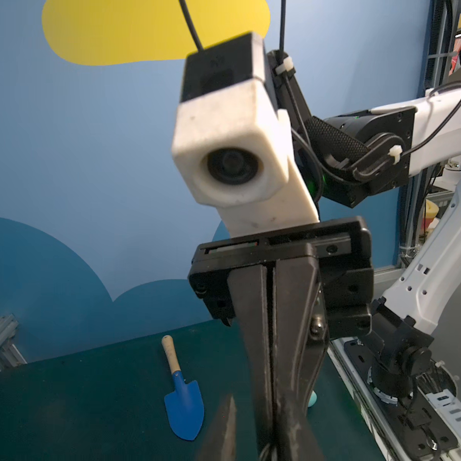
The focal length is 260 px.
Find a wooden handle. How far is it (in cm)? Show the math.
Pixel: (168, 344)
Edges: (165, 335), (176, 371)
Span in the image = sqrt((176 - 165)^2 + (371 - 335)^2) = 38 px
Actual span ≈ 7.7 cm
Distance from the camera = focal length * actual span / span in the image = 260 * 7.7 / 38 = 52.7 cm
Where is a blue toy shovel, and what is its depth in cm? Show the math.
Pixel: (183, 402)
Edges: (167, 335), (192, 440)
Span in the image = sqrt((192 - 167)^2 + (440 - 335)^2) = 108 px
Actual span ≈ 20.0 cm
Distance from the camera = focal length * actual span / span in the image = 260 * 20.0 / 108 = 48.1 cm
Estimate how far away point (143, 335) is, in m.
0.640
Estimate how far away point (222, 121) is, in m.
0.083
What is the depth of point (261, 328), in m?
0.112
